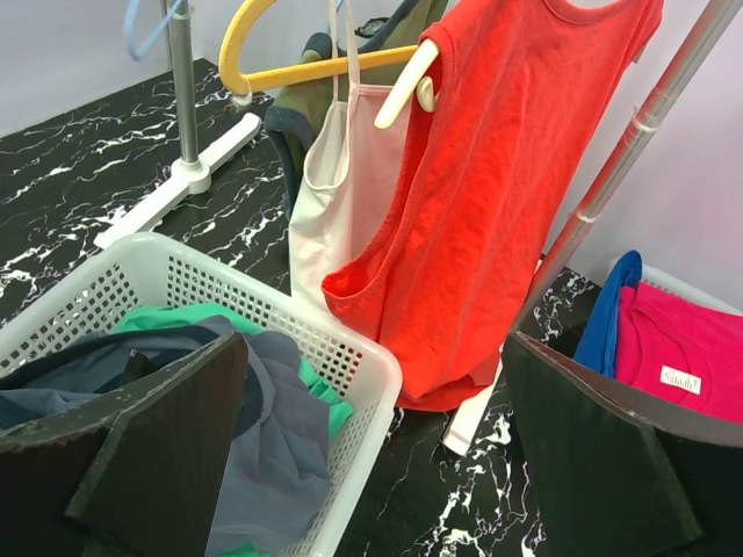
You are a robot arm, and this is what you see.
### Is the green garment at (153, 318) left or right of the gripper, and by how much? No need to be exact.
Left: 9 inches.

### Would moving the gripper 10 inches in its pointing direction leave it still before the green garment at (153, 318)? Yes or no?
No.

